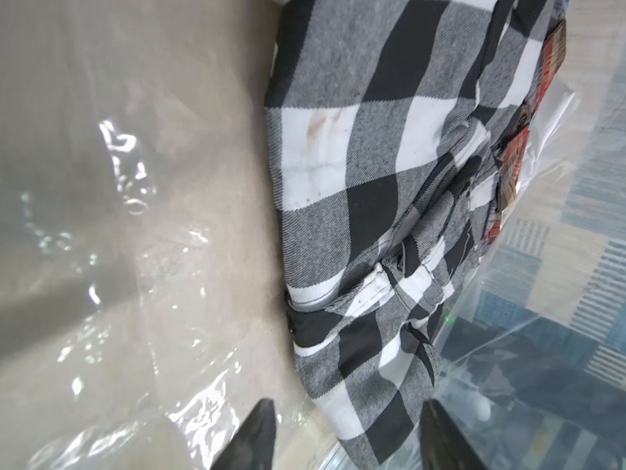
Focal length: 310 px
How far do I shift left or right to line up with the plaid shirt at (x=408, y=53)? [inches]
That's 0.8 inches to the right.
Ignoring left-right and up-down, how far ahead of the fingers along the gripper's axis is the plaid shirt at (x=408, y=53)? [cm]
Roughly 8.4 centimeters.
